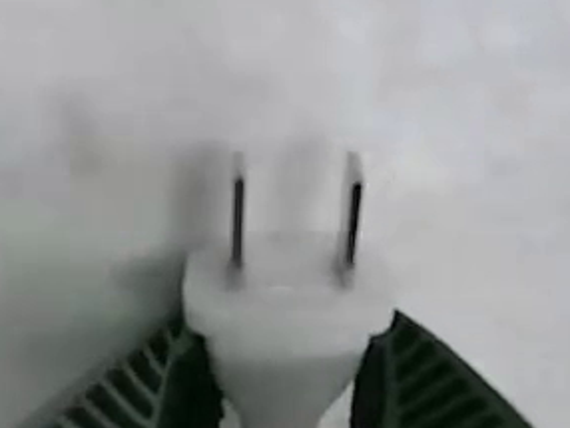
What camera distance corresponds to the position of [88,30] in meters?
0.100

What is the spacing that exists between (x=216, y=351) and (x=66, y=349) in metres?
0.026

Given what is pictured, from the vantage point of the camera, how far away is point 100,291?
12.4 cm

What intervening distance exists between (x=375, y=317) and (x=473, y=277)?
0.081 feet

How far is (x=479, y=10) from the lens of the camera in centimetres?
10.5

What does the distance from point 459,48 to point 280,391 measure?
0.049 metres

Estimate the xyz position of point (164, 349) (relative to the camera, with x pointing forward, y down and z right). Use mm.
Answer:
(119, 18, -16)

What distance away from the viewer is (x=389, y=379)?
11.1 centimetres

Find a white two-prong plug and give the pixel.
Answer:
(284, 287)

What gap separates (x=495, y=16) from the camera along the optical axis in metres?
0.106

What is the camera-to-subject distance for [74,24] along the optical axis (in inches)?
3.90

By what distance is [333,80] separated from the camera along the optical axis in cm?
10.9

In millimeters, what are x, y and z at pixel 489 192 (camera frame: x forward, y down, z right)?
(123, -3, 28)

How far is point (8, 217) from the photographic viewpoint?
113 millimetres

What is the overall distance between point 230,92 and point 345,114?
0.015 metres
